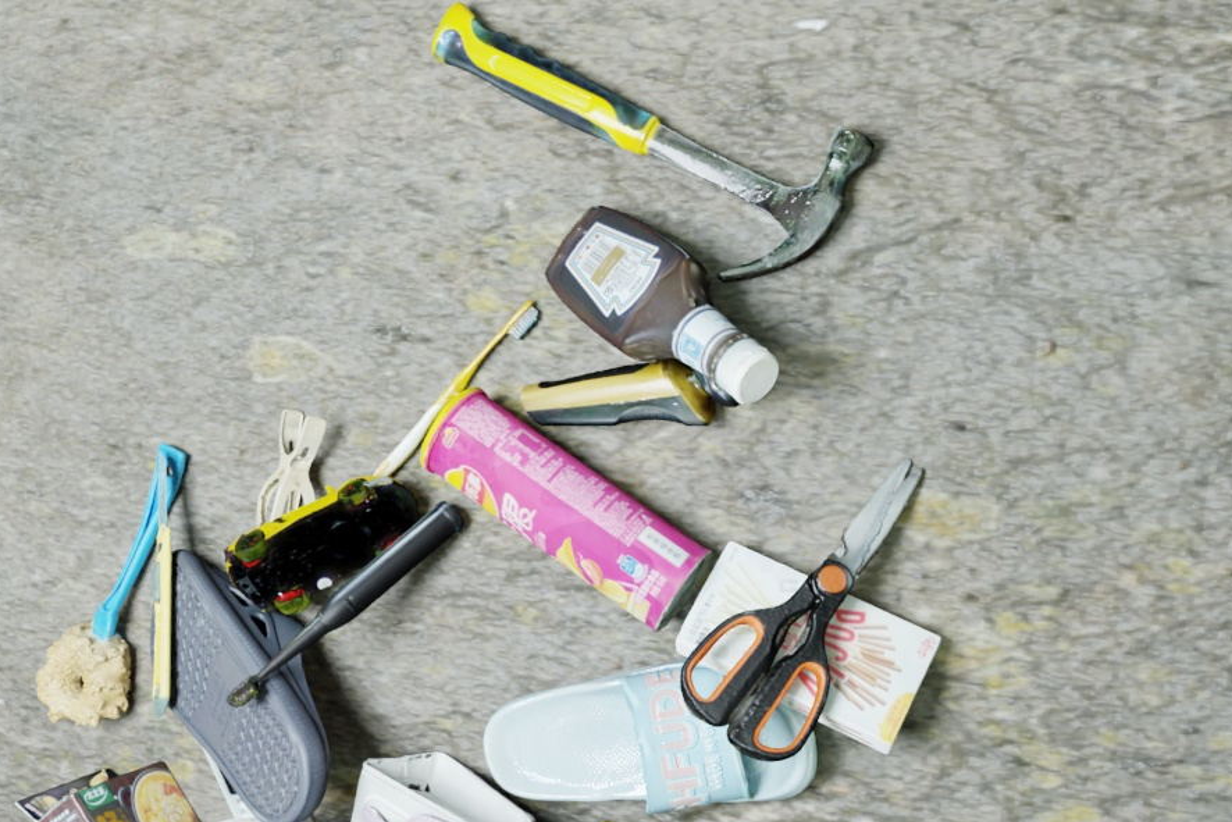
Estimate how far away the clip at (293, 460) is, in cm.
98.5
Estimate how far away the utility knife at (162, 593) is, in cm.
99.9
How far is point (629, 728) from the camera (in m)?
0.856
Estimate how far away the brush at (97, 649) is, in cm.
104.9
